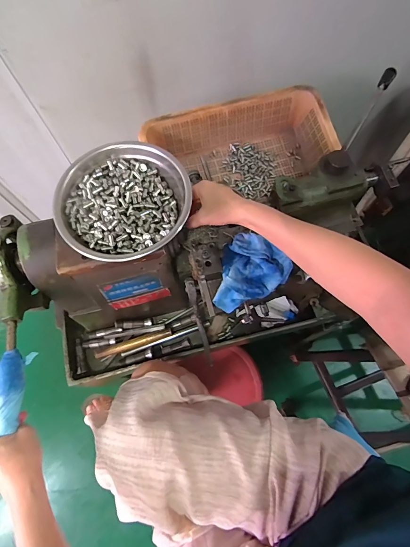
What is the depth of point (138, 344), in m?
0.63
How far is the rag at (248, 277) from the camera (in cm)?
47.2
